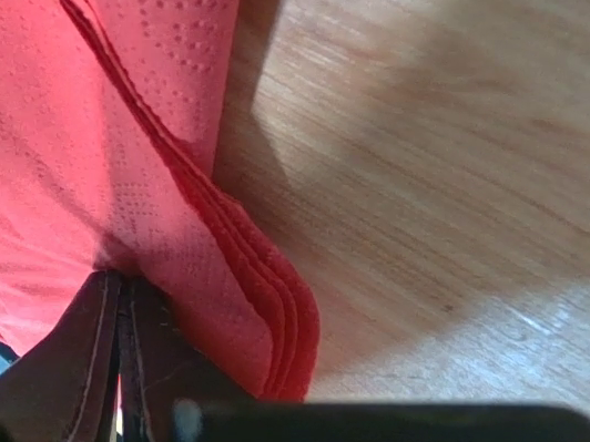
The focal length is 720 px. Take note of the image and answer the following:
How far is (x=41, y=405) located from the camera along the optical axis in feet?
0.251

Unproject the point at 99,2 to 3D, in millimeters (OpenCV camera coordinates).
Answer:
(-23, -26, 83)

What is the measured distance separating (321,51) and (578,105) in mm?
24

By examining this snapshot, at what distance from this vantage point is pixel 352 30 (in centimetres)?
7.1

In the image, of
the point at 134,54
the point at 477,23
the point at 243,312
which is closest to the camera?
the point at 477,23

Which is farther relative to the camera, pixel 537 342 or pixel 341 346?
pixel 341 346

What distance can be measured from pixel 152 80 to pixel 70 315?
0.149 feet

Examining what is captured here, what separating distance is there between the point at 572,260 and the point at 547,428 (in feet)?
0.144

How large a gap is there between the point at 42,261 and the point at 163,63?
0.249 ft

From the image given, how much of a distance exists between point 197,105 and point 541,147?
39 mm

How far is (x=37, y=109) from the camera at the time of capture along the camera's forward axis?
0.341ft

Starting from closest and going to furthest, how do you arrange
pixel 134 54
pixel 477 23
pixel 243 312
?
pixel 477 23 < pixel 134 54 < pixel 243 312

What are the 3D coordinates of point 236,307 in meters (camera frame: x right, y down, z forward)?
(-0.009, 0.013, 0.110)

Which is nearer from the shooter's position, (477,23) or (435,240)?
(477,23)

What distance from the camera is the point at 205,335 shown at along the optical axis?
0.118m

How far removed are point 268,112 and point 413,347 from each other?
4.2 centimetres

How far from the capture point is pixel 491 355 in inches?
3.87

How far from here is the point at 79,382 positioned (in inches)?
3.35

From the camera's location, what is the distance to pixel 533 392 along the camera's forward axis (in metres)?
0.099

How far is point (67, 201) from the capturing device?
11.9 centimetres

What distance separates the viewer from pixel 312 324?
0.111m

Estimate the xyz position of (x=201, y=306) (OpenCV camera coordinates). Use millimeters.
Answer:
(-15, 14, 115)

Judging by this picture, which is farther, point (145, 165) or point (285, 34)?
point (145, 165)
